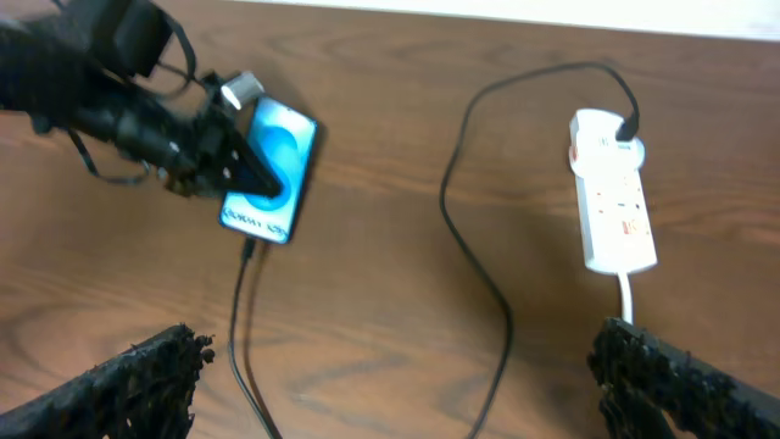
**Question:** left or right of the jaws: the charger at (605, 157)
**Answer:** right

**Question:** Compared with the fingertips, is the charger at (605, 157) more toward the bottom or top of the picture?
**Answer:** top

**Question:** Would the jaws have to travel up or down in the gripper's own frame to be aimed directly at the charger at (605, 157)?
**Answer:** down

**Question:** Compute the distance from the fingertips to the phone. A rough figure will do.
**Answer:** 35 cm

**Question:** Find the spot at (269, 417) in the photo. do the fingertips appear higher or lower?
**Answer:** higher

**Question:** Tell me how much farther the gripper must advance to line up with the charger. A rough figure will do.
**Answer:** 33 cm

